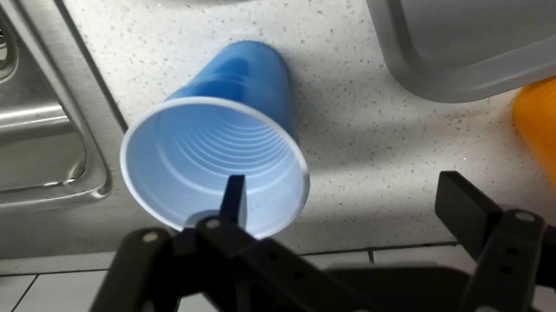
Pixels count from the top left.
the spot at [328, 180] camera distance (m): 0.324
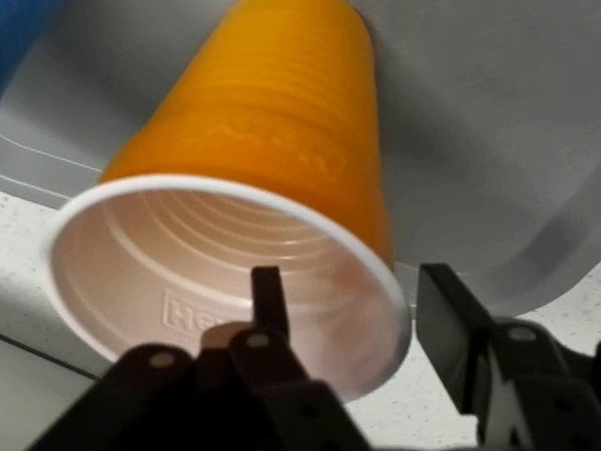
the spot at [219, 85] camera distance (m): 0.161
